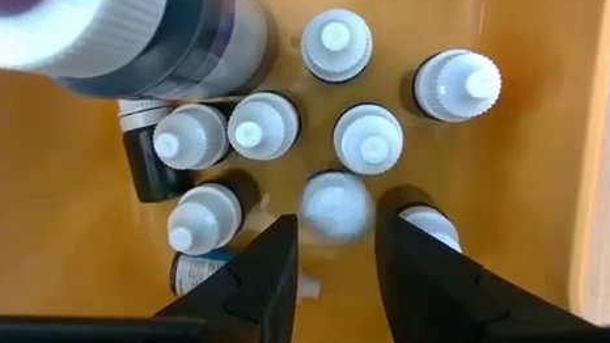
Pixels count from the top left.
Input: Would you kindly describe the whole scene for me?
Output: Several small bottles are seen from above, most of them standing upright and a couple lying on their sides. A much larger bottle is partly visible in the upper left corner. The dark fingers of a gripper reach in from the bottom, near one of the small bottles.
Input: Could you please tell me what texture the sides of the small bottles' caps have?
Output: The sides of the caps have fine vertical ridges.
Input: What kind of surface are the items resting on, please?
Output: A smooth, orange-brown surface
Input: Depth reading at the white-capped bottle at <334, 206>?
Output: 11.4 cm, roughly.
